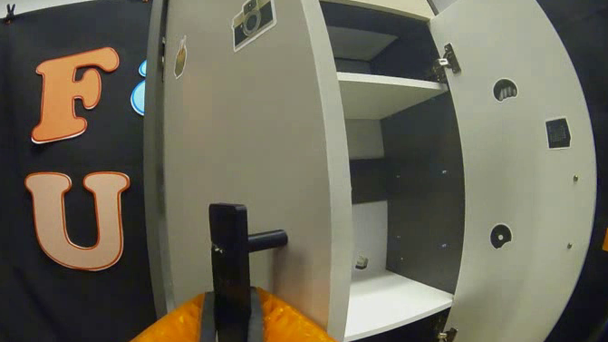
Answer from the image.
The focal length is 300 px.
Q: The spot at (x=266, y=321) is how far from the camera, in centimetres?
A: 9.7
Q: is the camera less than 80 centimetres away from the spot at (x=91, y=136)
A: Yep.
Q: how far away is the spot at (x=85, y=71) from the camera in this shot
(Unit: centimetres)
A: 46.9
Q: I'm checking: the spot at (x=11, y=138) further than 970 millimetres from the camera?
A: Nope.
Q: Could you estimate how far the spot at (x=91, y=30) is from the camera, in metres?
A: 0.472
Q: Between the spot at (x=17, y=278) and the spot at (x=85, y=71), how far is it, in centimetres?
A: 62.5
